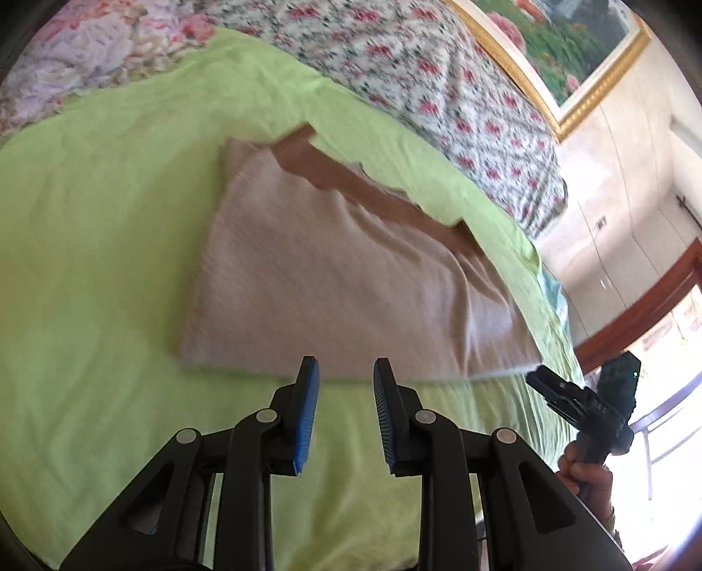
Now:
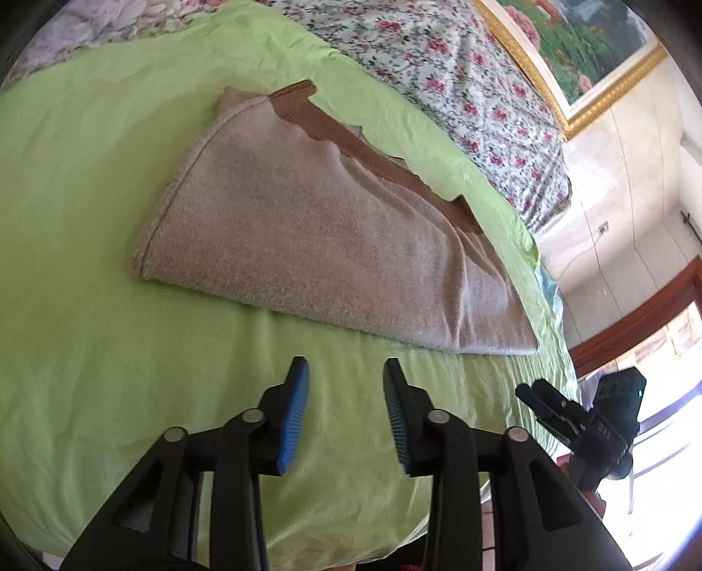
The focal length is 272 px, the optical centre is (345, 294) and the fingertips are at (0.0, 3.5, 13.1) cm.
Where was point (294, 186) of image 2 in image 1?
[309, 253]
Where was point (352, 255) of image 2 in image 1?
[369, 316]
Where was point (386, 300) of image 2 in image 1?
[402, 352]
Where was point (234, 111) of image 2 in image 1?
[241, 175]
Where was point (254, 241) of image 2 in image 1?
[283, 320]
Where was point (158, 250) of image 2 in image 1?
[201, 348]
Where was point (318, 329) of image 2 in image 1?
[345, 385]
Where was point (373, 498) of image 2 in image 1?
[400, 520]
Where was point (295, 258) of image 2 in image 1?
[320, 329]
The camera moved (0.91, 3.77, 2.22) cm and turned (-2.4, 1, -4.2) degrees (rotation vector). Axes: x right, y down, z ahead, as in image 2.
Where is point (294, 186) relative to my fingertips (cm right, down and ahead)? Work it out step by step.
Match in image 1: (309, 253)
Lens distortion: too large to triangulate
Estimated depth ~ 19.0 cm
Right of the camera ~ -3.9 cm
Down from the camera ~ -8.1 cm
Offset = (right, down, depth) - fingertips = (-3.9, -8.1, 19.0) - (0.0, 3.5, 13.1) = (-3.9, -11.6, 5.9) cm
Would the fingertips close on that exact spot? no
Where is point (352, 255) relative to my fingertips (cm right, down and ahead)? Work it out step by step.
Match in image 1: (369, 316)
Lens distortion: small
Corrected for the turn = (369, 316) rotated by (2.4, -1, 4.2) degrees = (363, 306)
Parallax in y = 306 - 255 = 51 px
Pixels from centre = 306 - 294 = 12 px
Depth = (focal length * move down - pixels from centre * move ahead) / parallax = (272 * 3.77 - 12 * 2.22) / 51 = (1025.44 - 26.64) / 51 = 998.8 / 51 = 19.6 cm
Right of the camera = (x - centre x) * depth / focal length = (352 - 345) * 19.6 / 272 = 0.5 cm
Down from the camera = (y - centre y) * depth / focal length = (255 - 294) * 19.6 / 272 = -2.8 cm
Offset = (right, down, depth) - fingertips = (0.5, -2.8, 19.6) - (0.0, 3.5, 13.1) = (0.5, -6.3, 6.5) cm
Would the fingertips close on that exact spot? no
